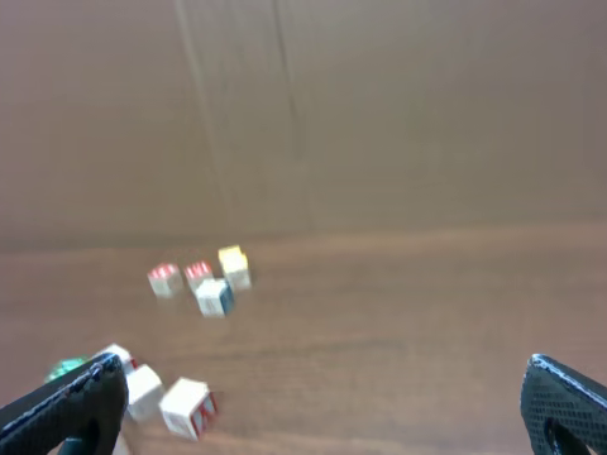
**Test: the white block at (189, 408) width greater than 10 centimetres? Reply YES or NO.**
NO

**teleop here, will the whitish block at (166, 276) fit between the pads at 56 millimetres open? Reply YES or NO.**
YES

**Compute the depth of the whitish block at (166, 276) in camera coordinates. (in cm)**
~54.8 centimetres

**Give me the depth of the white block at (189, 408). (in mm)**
~327 millimetres

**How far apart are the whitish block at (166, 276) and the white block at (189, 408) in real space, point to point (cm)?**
~25.6 centimetres

